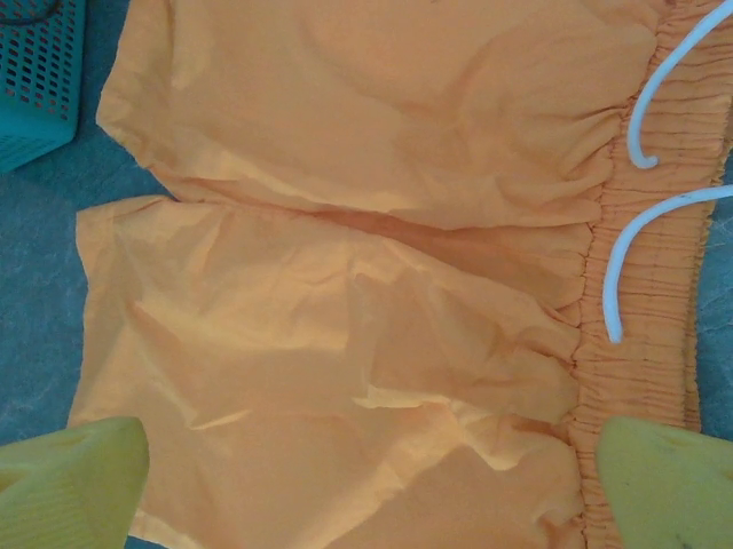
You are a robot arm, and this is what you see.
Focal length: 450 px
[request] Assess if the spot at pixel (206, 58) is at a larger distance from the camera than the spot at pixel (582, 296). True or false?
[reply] true
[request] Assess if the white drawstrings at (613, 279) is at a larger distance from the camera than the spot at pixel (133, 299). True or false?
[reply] false
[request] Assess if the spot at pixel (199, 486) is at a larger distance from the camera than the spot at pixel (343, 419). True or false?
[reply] true
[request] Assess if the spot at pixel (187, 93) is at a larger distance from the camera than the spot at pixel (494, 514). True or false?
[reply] true
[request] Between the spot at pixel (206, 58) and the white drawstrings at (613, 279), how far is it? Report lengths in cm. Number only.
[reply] 34.1
